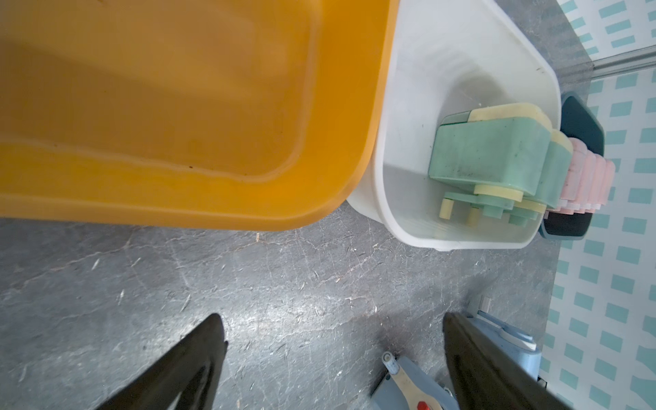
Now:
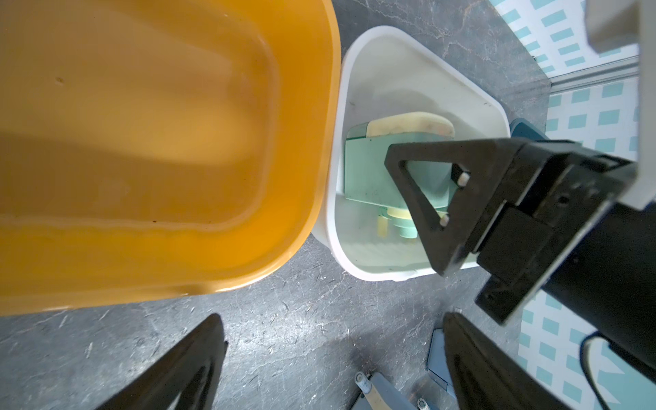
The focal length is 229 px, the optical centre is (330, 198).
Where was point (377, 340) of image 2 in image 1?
[404, 322]
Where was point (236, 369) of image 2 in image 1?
[265, 335]
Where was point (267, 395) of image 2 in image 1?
[294, 366]
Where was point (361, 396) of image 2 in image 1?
[386, 377]
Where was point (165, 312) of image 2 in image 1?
[196, 267]
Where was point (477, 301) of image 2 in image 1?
moved
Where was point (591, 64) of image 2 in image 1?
[642, 44]
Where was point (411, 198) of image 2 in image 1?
moved
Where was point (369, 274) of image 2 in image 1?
[415, 238]
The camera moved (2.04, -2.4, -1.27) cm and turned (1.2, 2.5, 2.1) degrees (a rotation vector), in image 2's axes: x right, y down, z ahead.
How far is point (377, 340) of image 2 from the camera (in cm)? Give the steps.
Same point in image 1: (404, 322)
Lens distortion: small, but non-square pixels can throw off triangulation
Depth ≈ 26.6 cm
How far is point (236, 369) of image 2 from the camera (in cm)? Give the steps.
Same point in image 1: (265, 335)
Lens distortion: small, but non-square pixels can throw off triangulation
Depth ≈ 17.6 cm
